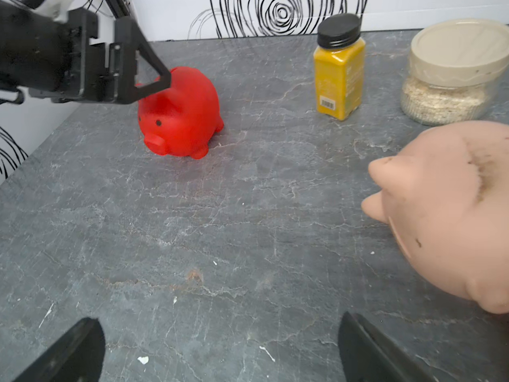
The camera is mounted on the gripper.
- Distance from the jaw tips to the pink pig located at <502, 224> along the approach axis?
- Approx. 2.3 inches
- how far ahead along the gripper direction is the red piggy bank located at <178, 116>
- Approx. 10.2 inches
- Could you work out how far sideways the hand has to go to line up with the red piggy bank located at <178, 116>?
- 2.1 inches left
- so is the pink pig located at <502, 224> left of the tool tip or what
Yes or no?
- No
